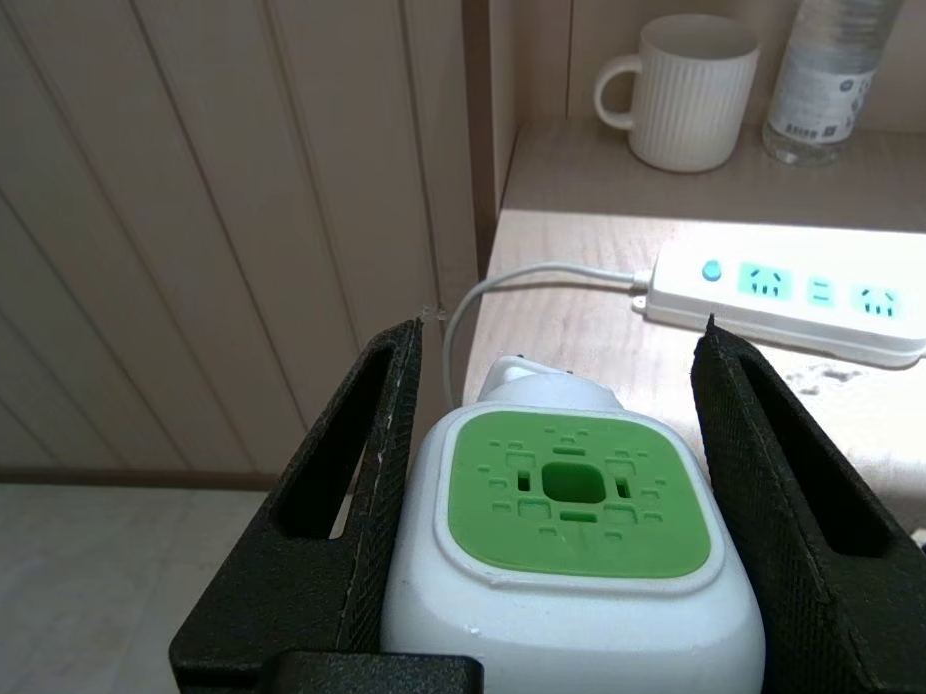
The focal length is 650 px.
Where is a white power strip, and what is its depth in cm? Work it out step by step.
Location: (785, 296)
Endpoints: (655, 265), (917, 318)
Span in pixels = √((917 − 655)² + (318 − 265)²) = 267 px
Real span ≈ 15.5 cm
Depth = focal length × real span / span in pixels = 650 × 15.5 / 267 = 37.7 cm
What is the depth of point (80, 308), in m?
0.86
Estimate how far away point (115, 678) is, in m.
0.97
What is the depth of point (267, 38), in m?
0.59
